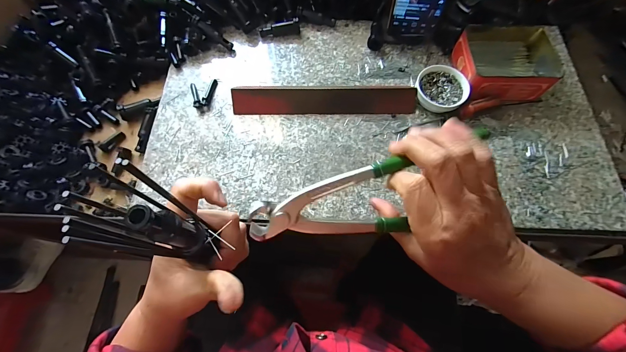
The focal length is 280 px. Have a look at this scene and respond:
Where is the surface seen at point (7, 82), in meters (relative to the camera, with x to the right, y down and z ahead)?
(-0.422, -0.128, 0.382)

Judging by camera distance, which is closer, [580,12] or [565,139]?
[565,139]

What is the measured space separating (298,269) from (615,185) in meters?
0.88

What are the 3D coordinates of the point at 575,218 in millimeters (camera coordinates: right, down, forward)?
(334, 54, 352)

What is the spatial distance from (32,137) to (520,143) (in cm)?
67.8

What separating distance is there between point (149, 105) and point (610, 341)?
0.55 metres

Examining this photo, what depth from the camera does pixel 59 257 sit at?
1033 mm

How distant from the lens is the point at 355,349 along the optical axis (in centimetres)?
28.3

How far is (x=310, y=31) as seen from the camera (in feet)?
1.54

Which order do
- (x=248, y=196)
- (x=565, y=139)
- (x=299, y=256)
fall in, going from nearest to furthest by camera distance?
(x=248, y=196), (x=565, y=139), (x=299, y=256)

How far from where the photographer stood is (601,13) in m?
0.51

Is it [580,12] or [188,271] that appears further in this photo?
[580,12]

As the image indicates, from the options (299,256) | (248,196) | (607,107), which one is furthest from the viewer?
(299,256)

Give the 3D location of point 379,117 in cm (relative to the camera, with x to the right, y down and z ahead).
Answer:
(9.7, -8.5, 40.6)

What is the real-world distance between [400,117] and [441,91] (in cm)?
7.1

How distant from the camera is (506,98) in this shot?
1.324ft

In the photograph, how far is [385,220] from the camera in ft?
0.74

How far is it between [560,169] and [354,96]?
297mm

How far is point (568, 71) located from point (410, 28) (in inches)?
10.54

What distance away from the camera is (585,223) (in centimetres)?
34.8

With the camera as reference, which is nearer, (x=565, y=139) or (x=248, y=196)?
(x=248, y=196)

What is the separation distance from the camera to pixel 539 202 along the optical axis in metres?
0.36

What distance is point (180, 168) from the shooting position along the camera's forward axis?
1.218 feet
